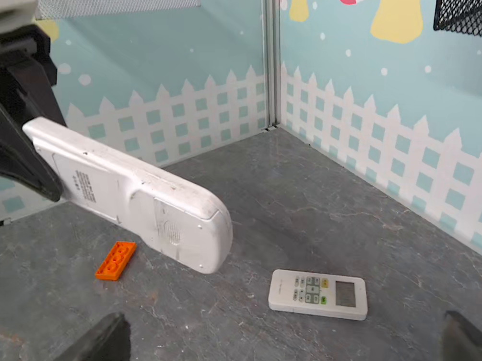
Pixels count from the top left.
Operator: Zoomed in at the top of this image and scrolling down, which of the long white plastic remote control or the grey display comes into view first?
Robot: the long white plastic remote control
Operator: Measuring horizontal pixel position from the image's left edge, is the long white plastic remote control farther from that edge than the grey display?
Robot: no
Operator: If the camera image were mistakenly flipped horizontally, would the grey display appear to the right or left of the gripper?
Robot: left
Operator: If someone wrongly assumed the long white plastic remote control and the grey display were equally far from the camera, would they underestimate or overestimate how big the grey display is compared with the long white plastic remote control?
Robot: underestimate
Operator: If a depth map placed the grey display at the distance where the long white plastic remote control really is, would the mapped distance for the grey display be too high or too low?
Robot: too low
